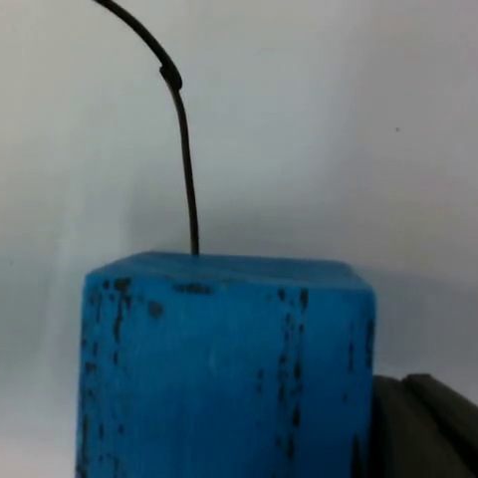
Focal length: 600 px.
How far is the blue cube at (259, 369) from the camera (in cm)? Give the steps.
Physical size ≈ 4.8 cm
Edges: (80, 363), (371, 373)
Size in the image = √((371 − 80)² + (373 − 363)²) = 291 px
Distance from the camera = focal length × physical size ÷ size in the image = 600 × 4.8 ÷ 291 = 9.9 cm
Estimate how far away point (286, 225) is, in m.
0.15
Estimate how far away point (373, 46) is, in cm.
14.2
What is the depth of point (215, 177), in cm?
14.9
